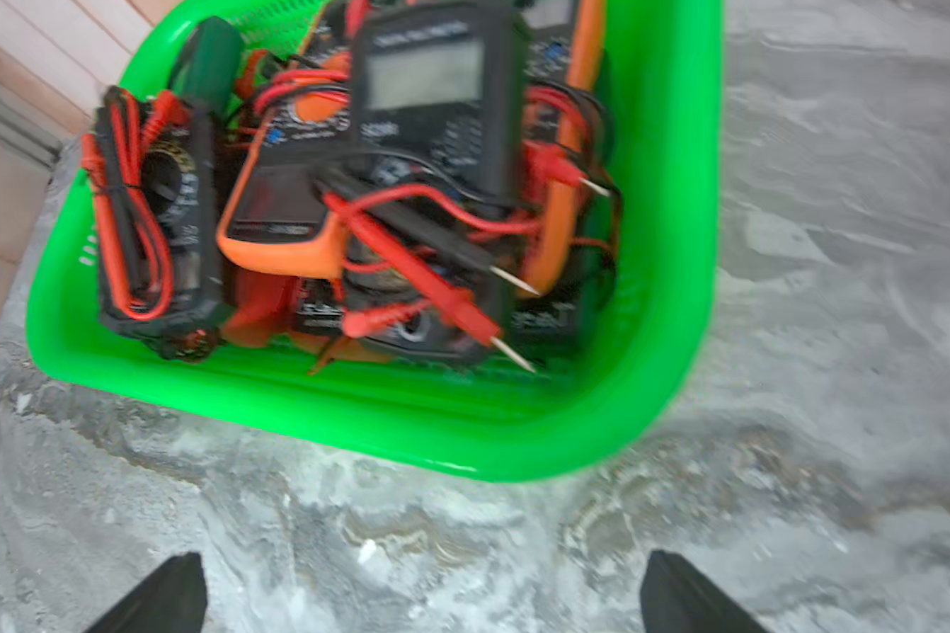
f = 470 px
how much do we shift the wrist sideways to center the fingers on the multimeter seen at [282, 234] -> 6.8 centimetres left
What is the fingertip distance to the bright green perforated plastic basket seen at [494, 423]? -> approximately 7.4 centimetres
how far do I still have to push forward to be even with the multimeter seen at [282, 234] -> approximately 14.6 centimetres
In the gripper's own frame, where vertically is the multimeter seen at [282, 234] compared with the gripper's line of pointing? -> 2.1 centimetres up
